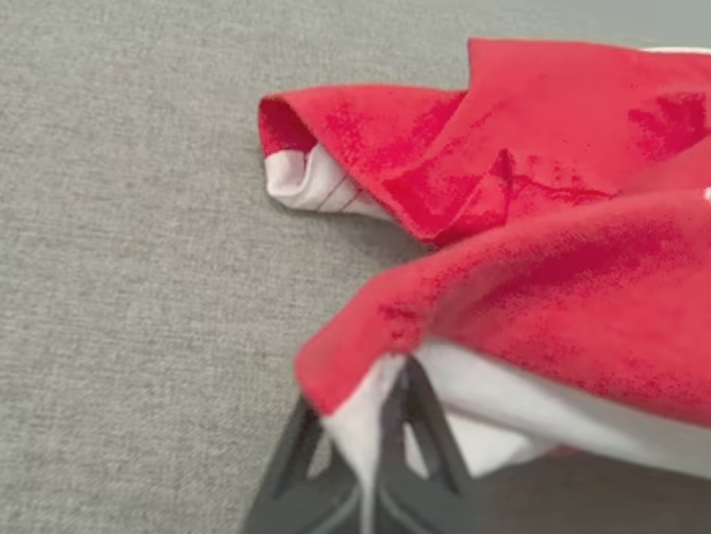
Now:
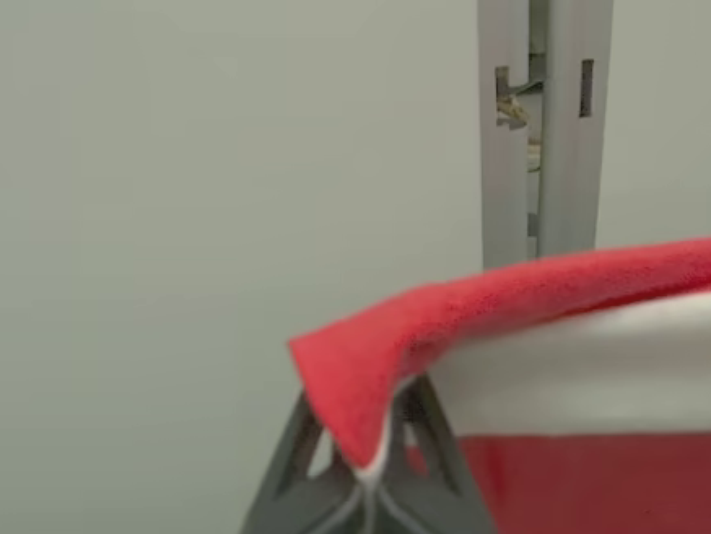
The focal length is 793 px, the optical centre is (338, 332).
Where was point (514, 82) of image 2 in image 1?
out of view
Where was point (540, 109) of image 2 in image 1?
out of view
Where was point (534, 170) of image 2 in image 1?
out of view
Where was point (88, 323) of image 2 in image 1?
out of view
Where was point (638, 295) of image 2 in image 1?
moved
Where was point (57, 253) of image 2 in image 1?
out of view
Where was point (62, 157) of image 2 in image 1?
out of view
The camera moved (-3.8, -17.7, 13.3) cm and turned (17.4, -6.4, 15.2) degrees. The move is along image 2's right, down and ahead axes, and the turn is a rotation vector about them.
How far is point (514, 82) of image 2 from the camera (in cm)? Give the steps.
Match in image 1: out of view, so can't triangulate
Estimated depth ≈ 45.9 cm
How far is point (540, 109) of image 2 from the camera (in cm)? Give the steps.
Match in image 1: out of view, so can't triangulate
Estimated depth ≈ 47.0 cm
